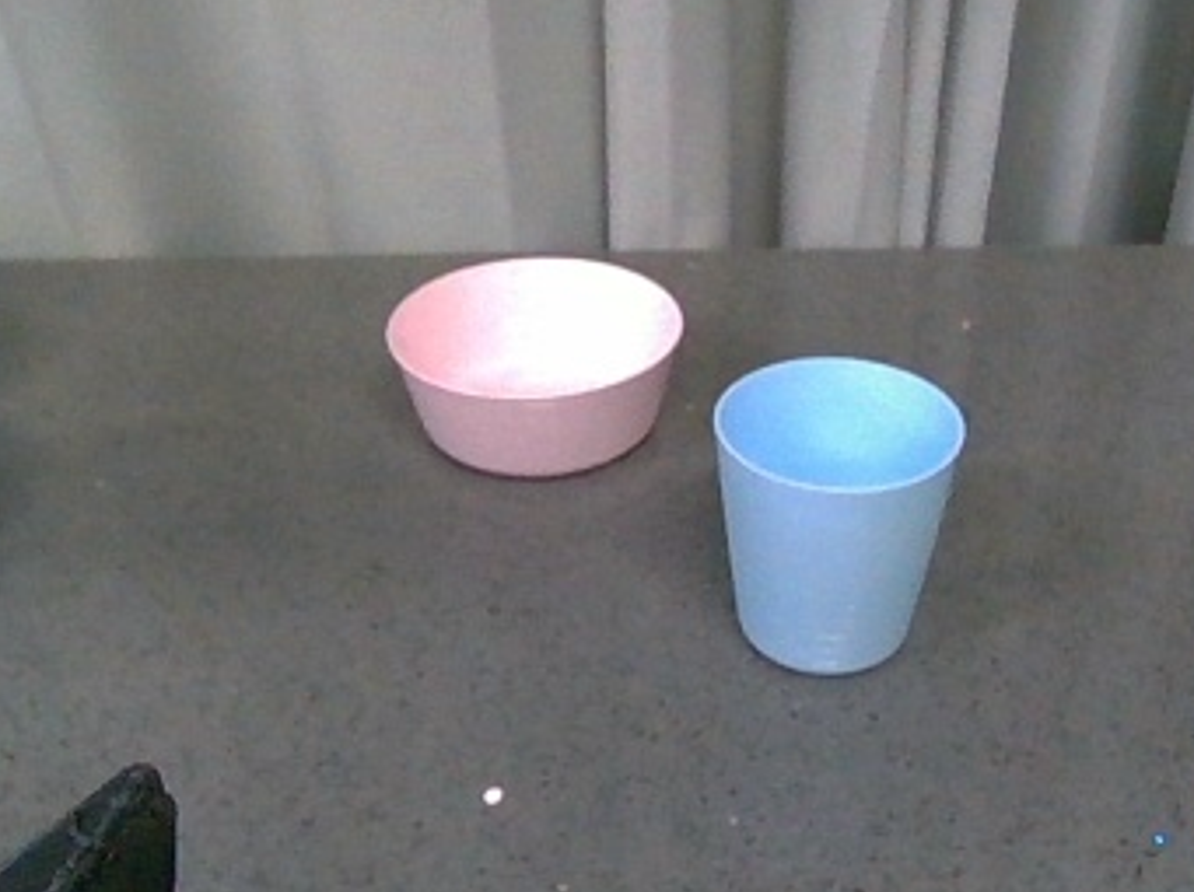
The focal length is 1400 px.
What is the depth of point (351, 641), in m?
0.47
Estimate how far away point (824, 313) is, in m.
0.68
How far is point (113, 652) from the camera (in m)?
0.47
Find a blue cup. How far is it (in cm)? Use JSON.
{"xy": [835, 449], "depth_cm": 47.3}
